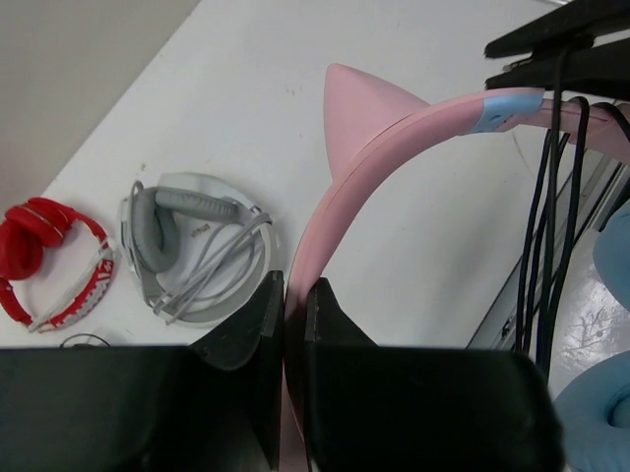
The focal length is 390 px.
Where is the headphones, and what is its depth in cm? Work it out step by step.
Pixel: (35, 225)
Edge pixels: (57, 203), (57, 327)
Size in the image = 327 - 203 = 124 px
True size ≈ 18.7 cm
Depth = focal length × true size / size in the image = 390 × 18.7 / 124 = 58.8 cm
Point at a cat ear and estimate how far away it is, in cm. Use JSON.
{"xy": [364, 103], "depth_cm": 14.9}
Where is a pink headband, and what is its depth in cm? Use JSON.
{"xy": [379, 125], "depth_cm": 14.1}
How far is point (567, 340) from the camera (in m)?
0.42
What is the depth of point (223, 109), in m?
0.63
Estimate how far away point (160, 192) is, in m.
0.50
